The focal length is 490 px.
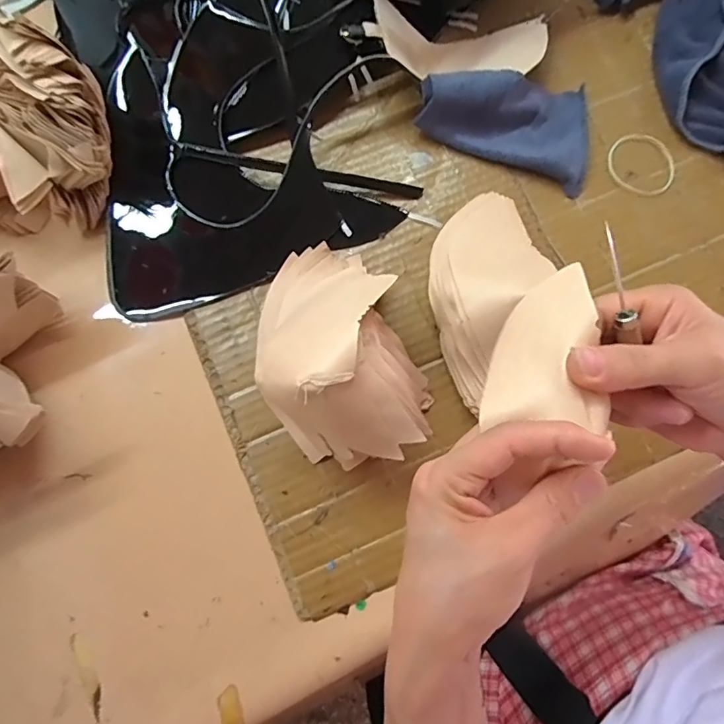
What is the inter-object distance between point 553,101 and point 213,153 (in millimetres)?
288

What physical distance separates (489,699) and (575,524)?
0.446 ft

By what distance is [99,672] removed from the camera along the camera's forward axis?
1.091ft

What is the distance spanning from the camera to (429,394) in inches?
14.67

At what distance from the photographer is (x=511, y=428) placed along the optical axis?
217mm

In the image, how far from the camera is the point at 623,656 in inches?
12.45

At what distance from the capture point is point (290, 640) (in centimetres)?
33.5

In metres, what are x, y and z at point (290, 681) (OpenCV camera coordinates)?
(-0.048, 0.216, 0.329)

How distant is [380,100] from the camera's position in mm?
421

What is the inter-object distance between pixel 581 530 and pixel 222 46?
21.35 inches

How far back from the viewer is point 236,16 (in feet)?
1.233

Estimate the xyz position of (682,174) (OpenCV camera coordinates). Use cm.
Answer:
(27.0, -15.8, 41.1)

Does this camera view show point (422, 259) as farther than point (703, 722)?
Yes

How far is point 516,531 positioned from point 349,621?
18.2 cm

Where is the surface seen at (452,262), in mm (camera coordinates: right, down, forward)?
(65, -72, 353)

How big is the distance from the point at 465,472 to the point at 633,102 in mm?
387

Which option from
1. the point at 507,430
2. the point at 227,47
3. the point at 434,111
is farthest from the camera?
the point at 227,47

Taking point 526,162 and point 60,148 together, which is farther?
point 526,162

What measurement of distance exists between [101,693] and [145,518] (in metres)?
0.114

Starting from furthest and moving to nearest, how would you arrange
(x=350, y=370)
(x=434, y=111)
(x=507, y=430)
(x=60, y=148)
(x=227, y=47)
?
(x=227, y=47) > (x=434, y=111) > (x=60, y=148) > (x=350, y=370) > (x=507, y=430)

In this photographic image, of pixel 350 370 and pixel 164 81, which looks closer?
pixel 350 370

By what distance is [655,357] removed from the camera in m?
0.219

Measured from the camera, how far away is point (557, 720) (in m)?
0.301
